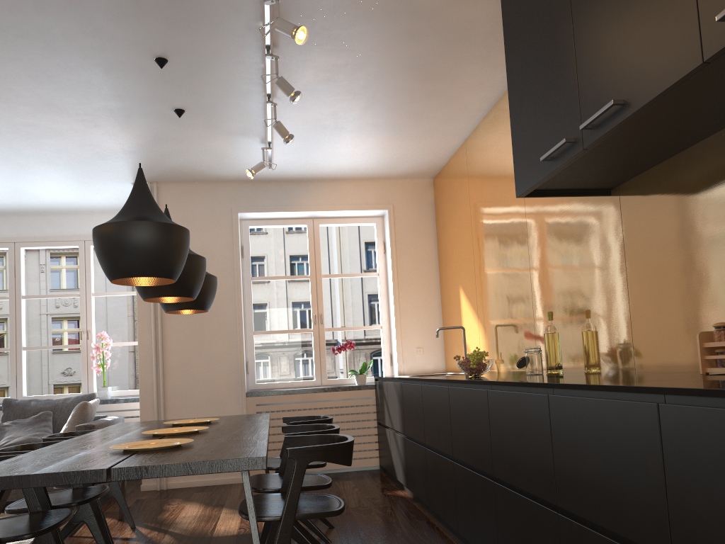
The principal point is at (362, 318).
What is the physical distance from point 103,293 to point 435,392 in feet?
14.2

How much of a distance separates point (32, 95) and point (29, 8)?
102cm

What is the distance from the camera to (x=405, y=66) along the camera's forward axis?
3.81m

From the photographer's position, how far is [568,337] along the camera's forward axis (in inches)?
138

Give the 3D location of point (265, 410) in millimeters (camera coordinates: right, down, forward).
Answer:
(-895, 840, 5758)

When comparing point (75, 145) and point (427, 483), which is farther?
point (75, 145)

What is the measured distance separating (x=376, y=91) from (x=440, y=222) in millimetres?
2064

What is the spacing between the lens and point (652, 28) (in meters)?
1.87

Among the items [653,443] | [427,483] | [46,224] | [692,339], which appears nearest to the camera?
[653,443]

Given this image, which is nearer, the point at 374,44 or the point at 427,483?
the point at 374,44

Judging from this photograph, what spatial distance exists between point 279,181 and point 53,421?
3.03 metres

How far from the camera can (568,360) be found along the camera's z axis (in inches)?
138

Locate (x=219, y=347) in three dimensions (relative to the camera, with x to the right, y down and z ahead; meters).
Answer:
(-1.31, 0.26, 5.76)

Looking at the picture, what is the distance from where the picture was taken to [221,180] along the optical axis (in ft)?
19.2

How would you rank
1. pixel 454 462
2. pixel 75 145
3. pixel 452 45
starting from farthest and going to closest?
pixel 75 145
pixel 452 45
pixel 454 462

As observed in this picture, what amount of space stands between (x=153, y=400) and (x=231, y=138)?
243 cm

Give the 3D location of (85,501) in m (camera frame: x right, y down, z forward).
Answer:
(-1.35, 0.89, 3.06)

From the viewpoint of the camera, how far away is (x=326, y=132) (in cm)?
481

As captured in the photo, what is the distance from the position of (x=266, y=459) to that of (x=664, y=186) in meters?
1.95

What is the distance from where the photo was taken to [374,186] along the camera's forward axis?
20.0 feet

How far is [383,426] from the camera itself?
5.61 metres

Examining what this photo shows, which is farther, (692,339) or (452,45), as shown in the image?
(452,45)

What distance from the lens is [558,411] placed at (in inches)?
82.4
